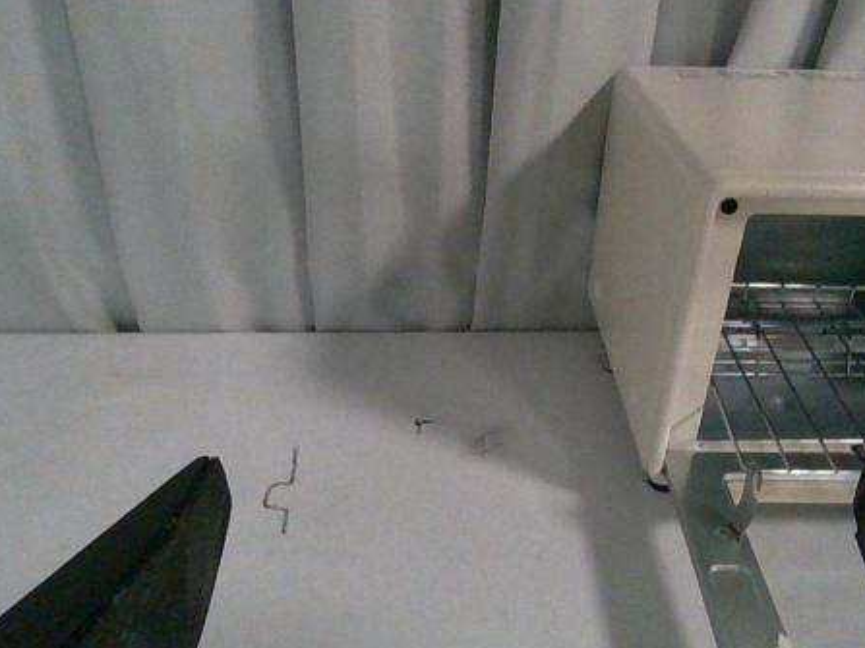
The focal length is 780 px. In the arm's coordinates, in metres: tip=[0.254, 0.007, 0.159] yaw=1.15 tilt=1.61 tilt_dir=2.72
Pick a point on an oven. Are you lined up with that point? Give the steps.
Oven: pixel (672, 233)
Where the gripper would land, going straight down: below the image
Error right in the image ~ 0.101 m
Error up in the image ~ 0.268 m
Image right, in the arm's axes = (cos(yaw), sin(yaw)) = (cos(1.15), sin(1.15)) = (0.408, 0.913)
Image up, in the arm's axes = (-sin(yaw), cos(yaw)) = (-0.913, 0.408)
Move = error right * image right + error up * image up = 0.101 * (0.408, 0.913) + 0.268 * (-0.913, 0.408) = (-0.203, 0.202) m
Goal = tip + move = (0.254, 0.007) + (-0.203, 0.202) = (0.051, 0.209) m
Length of the move = sqrt((-0.203)**2 + 0.202**2) = 0.286 m
Lined up (within 0.02 m)? 0.286 >= 0.02, so no
